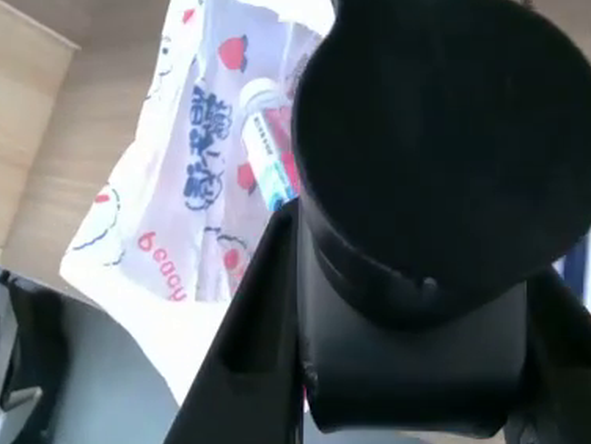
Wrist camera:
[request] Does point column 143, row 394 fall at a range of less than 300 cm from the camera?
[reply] Yes
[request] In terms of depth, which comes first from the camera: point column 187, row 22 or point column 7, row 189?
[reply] Point column 187, row 22, I think.
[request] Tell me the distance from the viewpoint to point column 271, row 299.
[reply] About 9.6 cm from the camera.
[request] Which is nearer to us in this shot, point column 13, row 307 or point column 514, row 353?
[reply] It looks like point column 514, row 353 is nearer.
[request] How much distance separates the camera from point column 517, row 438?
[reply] I'd say 8.4 cm.
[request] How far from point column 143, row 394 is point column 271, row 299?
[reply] Best guess: 157.9 cm.
